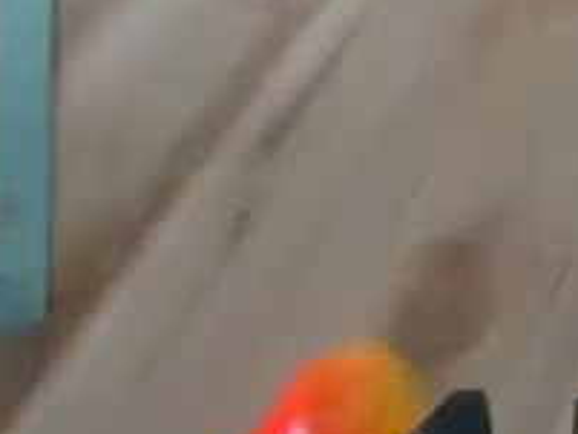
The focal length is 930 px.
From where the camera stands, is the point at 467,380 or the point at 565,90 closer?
the point at 467,380

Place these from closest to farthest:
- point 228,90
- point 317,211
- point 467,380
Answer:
point 467,380 → point 317,211 → point 228,90

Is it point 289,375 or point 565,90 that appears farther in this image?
point 565,90

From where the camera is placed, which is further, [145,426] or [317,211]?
[317,211]

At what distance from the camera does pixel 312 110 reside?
223mm

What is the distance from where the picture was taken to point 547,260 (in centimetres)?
19.6

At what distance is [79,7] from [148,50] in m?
0.024

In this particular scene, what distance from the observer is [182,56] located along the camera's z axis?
23.6 cm

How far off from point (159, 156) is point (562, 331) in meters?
0.099

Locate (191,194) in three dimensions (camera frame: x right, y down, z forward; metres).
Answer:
(-0.021, -0.005, 0.215)

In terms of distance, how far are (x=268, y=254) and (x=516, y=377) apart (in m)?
0.059

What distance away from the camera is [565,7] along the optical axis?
0.233 metres

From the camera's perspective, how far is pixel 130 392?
0.191 metres

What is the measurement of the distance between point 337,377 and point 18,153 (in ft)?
0.332

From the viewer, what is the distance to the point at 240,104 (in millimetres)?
227

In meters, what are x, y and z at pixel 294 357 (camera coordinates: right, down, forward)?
(0.002, 0.029, 0.191)

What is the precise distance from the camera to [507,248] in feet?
0.652

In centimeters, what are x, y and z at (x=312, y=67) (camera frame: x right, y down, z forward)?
(0.6, -3.6, 23.0)

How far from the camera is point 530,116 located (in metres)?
0.216

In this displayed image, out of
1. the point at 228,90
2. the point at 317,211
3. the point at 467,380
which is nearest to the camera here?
the point at 467,380

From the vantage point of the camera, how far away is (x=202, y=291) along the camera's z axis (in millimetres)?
201
